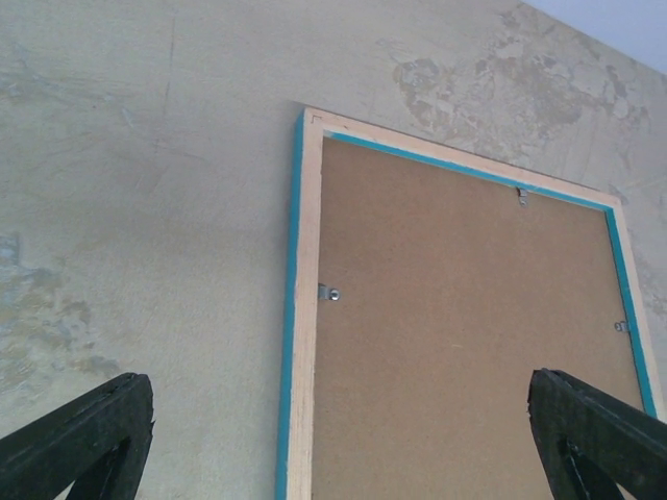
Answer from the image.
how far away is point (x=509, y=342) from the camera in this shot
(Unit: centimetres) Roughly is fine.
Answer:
31 centimetres
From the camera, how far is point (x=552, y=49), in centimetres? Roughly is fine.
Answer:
47 centimetres
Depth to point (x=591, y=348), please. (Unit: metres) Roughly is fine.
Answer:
0.34 metres
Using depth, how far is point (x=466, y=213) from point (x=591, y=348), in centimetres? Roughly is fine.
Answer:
16 centimetres
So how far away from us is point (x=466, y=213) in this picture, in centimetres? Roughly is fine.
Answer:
32 centimetres
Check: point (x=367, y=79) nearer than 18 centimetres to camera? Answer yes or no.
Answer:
no
